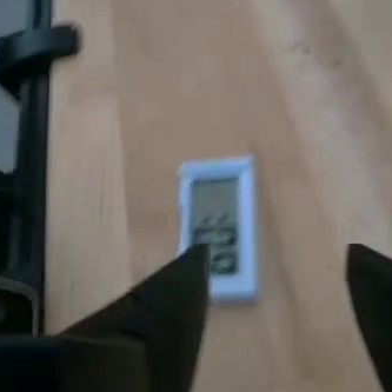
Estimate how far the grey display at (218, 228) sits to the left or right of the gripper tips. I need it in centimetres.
left: 2.1 cm
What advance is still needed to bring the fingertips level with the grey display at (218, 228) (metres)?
about 0.059 m
